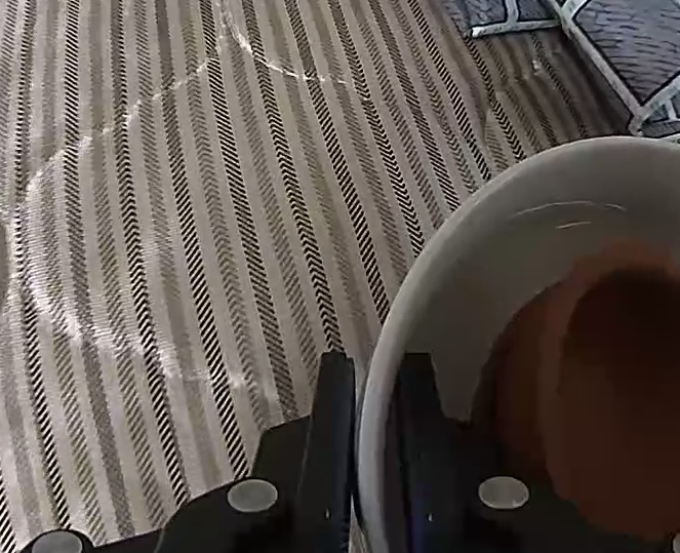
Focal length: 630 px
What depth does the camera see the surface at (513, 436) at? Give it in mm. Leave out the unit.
96

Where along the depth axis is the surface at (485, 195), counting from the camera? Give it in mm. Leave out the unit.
105

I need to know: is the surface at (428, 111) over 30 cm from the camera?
no

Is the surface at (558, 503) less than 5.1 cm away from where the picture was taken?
no

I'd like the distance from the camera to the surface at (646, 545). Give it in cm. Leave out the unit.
7.1

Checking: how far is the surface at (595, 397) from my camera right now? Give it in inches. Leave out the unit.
4.8

